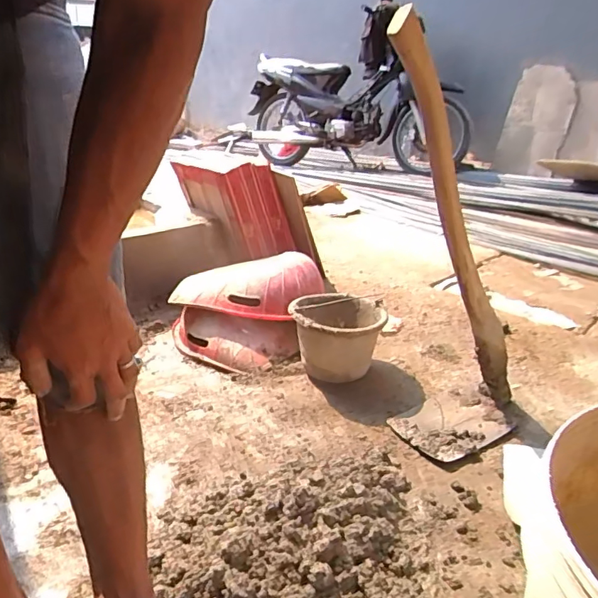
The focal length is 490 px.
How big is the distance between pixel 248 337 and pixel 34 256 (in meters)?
0.794

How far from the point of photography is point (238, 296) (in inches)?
48.59

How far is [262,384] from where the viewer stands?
112.8 cm

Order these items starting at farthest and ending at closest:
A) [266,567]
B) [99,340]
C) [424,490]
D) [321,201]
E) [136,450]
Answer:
[321,201] > [424,490] > [266,567] > [136,450] > [99,340]

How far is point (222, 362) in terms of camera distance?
1.194 meters

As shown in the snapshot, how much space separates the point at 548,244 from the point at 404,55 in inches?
60.76

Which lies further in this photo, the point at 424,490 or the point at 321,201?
the point at 321,201

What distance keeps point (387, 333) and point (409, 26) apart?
0.835m

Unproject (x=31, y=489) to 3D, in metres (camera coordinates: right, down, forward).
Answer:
(-0.461, 0.329, 0.855)

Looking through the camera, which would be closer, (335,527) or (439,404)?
(335,527)

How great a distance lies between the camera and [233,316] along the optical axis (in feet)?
4.163

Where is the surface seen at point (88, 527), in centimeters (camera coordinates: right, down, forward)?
(-24.1, 26.3, 56.5)

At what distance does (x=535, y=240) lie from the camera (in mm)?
2021

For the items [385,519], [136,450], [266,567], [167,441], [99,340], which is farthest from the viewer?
[167,441]

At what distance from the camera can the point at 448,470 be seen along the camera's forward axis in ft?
2.891

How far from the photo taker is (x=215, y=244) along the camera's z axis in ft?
5.137

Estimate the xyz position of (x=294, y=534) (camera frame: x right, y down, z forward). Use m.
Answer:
(-0.006, 0.330, 0.681)

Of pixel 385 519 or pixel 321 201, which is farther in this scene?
pixel 321 201

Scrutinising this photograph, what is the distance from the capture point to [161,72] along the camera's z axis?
31.8 centimetres

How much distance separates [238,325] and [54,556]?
637 mm

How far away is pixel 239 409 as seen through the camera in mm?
1054

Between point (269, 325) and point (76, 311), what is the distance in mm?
831

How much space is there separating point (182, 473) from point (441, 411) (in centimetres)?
53.4
